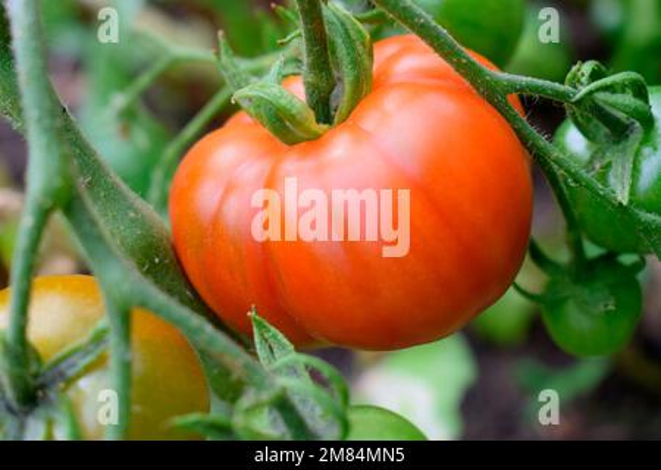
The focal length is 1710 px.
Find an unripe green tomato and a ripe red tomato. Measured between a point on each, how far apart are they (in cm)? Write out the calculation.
Unripe green tomato: at (594, 310), depth ≈ 49.4 cm
Ripe red tomato: at (365, 156), depth ≈ 42.3 cm
Difference in the image plane ≈ 7.9 cm
Depth difference = 49.4 - 42.3 = 7.1 cm
Total distance = √(difference in the image plane² + depth difference²) = √(7.9² + 7.1²) = 10.6 cm
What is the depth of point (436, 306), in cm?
43.1
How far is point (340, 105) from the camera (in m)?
0.446
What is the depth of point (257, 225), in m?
0.438
